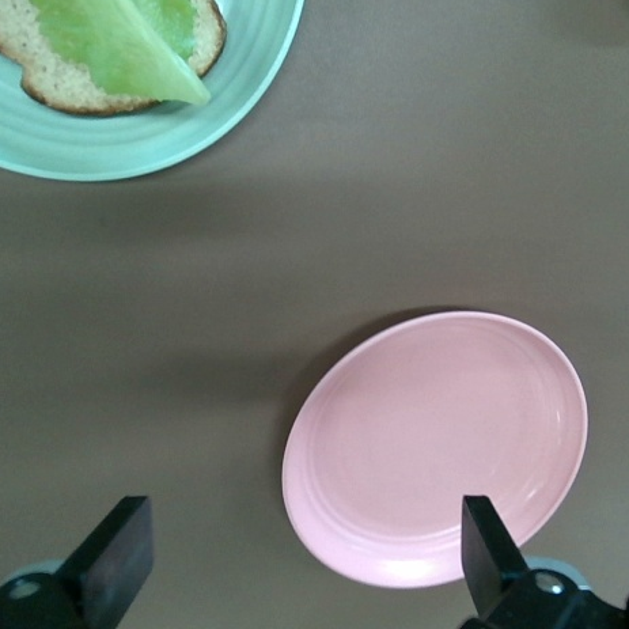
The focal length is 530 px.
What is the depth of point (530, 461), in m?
0.357
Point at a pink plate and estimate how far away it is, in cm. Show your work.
Position in the image: (453, 405)
Edge pixels: (292, 524), (574, 371)
Apparent size = √((574 - 292)² + (524 - 371)²) = 321 px
True size ≈ 19.4 cm
Depth = focal length · true size / apparent size = 530 · 19.4 / 321 = 32.0 cm
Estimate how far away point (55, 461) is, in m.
0.299
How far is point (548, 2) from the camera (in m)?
0.271
